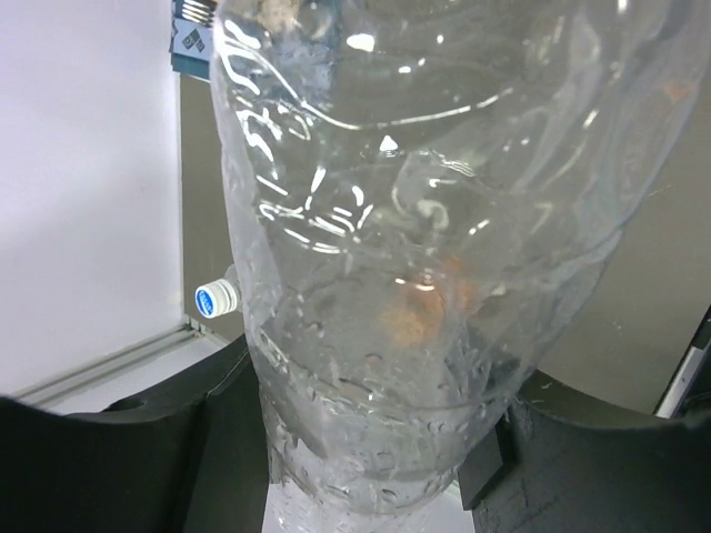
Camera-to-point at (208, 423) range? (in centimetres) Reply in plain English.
The point at (208, 423) sits 7.4 centimeters from the camera.
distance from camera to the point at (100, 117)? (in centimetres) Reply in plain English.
The point at (100, 117) lies at roughly 61.1 centimeters from the camera.
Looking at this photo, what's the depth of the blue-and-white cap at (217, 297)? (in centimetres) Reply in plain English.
The camera's distance to the blue-and-white cap at (217, 297) comes out to 37.9 centimeters.
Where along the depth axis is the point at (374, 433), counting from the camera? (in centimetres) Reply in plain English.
The distance from the camera to the point at (374, 433) is 9.0 centimeters.
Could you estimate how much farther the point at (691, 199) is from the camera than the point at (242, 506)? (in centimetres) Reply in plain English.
The front-to-back separation from the point at (242, 506) back to the point at (691, 199) is 24.3 centimeters.
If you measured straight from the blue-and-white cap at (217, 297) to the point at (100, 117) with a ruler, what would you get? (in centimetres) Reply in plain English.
The real-world distance between the blue-and-white cap at (217, 297) and the point at (100, 117) is approximately 41.3 centimeters.
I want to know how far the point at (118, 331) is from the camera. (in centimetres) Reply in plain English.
The z-distance from the camera to the point at (118, 331) is 75.2 centimeters.
